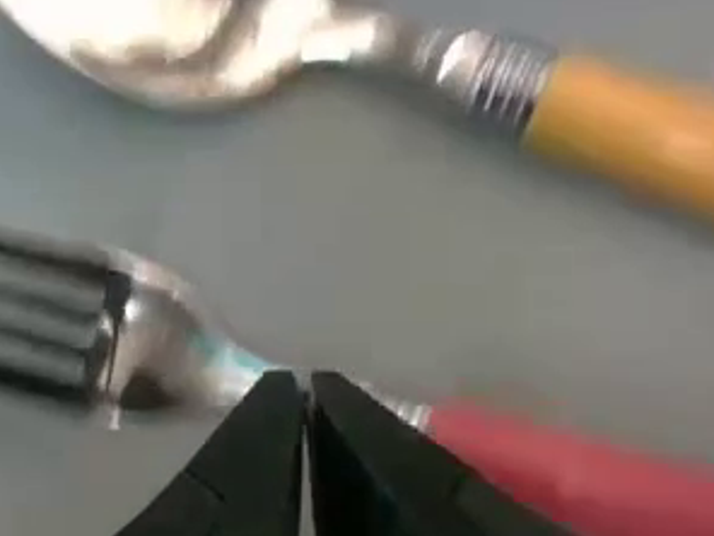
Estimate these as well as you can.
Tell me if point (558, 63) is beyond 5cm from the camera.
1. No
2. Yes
2. Yes
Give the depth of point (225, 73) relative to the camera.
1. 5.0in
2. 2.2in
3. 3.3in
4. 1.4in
1. 5.0in
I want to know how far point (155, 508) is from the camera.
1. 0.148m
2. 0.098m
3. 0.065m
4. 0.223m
3. 0.065m
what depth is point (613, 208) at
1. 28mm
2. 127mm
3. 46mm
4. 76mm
2. 127mm
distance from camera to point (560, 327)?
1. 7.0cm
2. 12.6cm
2. 12.6cm
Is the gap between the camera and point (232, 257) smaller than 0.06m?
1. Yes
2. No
2. No
